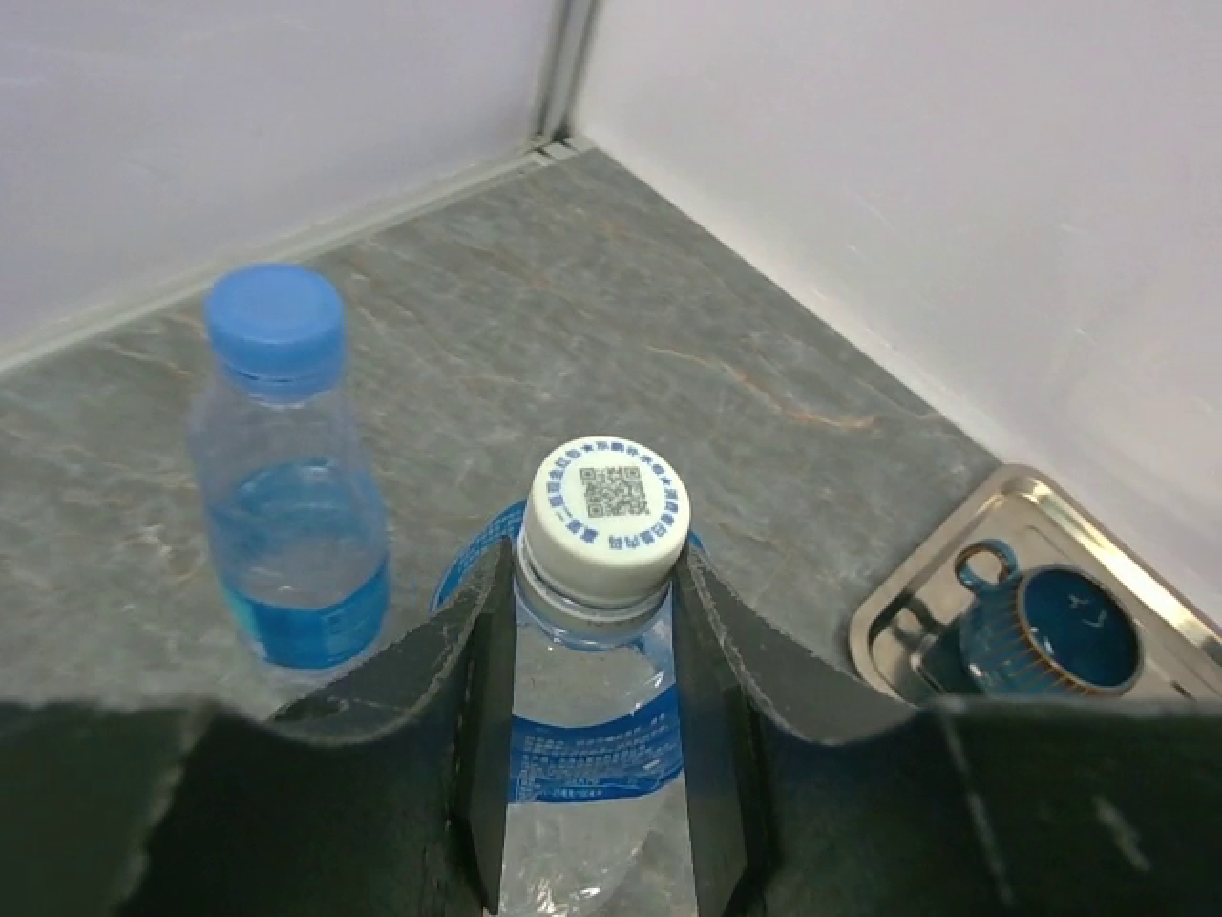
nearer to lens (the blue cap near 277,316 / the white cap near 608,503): the white cap
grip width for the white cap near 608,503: 2.8 cm
